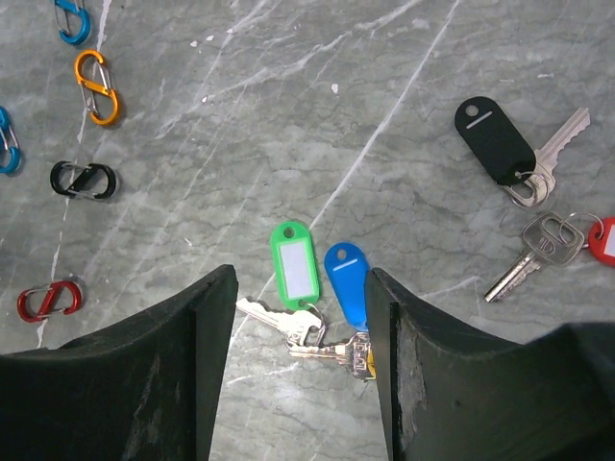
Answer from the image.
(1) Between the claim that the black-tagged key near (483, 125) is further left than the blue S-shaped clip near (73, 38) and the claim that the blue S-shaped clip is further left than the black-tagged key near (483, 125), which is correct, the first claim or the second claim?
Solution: the second claim
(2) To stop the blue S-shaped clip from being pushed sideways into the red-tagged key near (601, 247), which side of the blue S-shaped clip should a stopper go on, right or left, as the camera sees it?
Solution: right
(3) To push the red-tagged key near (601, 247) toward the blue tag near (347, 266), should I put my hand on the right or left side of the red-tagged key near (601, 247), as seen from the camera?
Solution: right
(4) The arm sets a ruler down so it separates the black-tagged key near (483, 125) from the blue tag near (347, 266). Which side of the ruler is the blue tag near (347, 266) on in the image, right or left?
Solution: left
